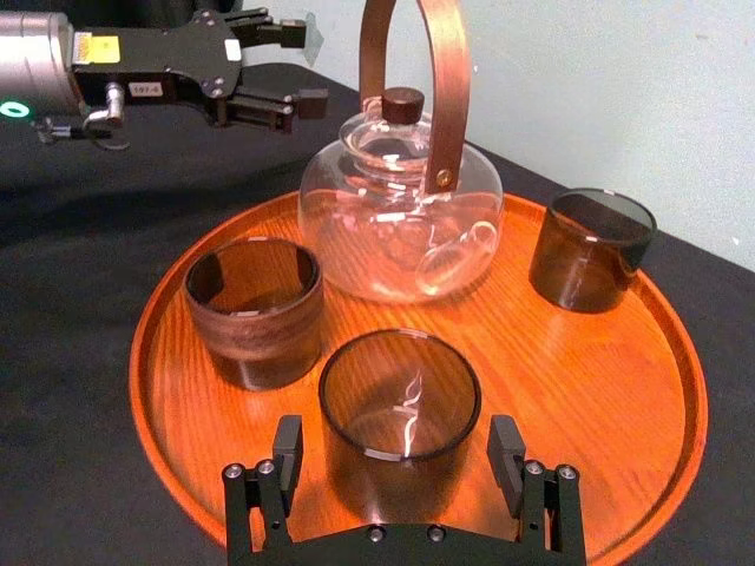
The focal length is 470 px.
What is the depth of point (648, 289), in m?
0.308
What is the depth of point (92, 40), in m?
0.278
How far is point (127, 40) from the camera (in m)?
0.284
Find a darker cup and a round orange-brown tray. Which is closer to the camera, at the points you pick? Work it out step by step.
Darker cup: at (578, 270), depth ~ 29.3 cm
Round orange-brown tray: at (602, 392), depth ~ 25.8 cm
Compare the depths: 25.8 < 29.3
Answer: round orange-brown tray
